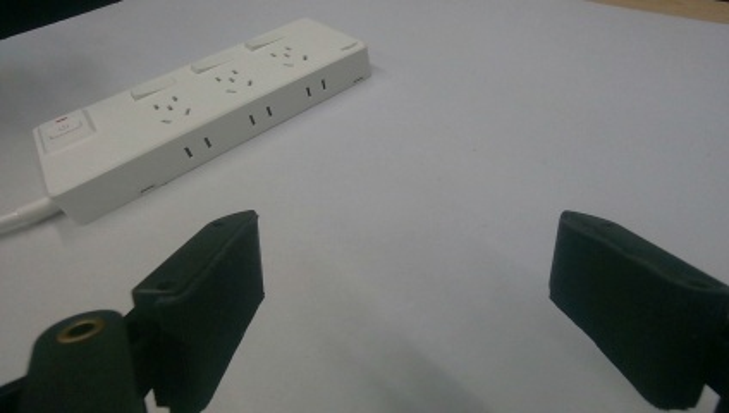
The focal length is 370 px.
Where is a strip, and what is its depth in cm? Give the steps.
Pixel: (203, 107)
Edges: (45, 181), (366, 50)
Apparent size = sqrt((366 - 45)**2 + (181 - 50)**2) = 347 px
Actual size ~ 21.2 cm
Distance from the camera = focal length * actual size / apparent size = 370 * 21.2 / 347 = 22.6 cm
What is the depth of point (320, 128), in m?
0.247
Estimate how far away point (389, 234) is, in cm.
18.2
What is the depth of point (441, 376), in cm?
13.7
